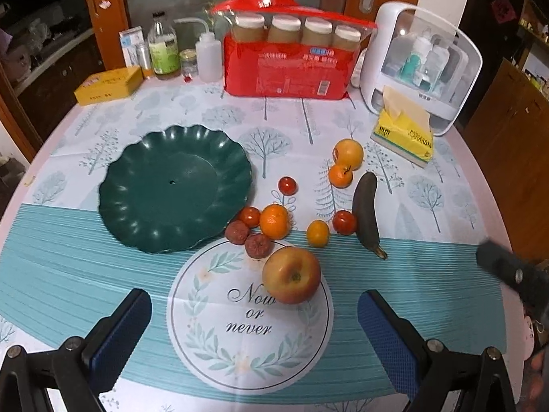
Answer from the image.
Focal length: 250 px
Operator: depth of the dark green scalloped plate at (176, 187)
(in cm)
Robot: It's about 36.5 cm away.
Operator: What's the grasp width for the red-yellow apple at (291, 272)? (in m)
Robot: Just about 0.065 m.
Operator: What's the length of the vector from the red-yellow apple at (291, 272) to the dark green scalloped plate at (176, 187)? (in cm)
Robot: The distance is about 22.0 cm.
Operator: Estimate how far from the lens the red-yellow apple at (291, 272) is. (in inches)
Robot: Around 10.1 in.
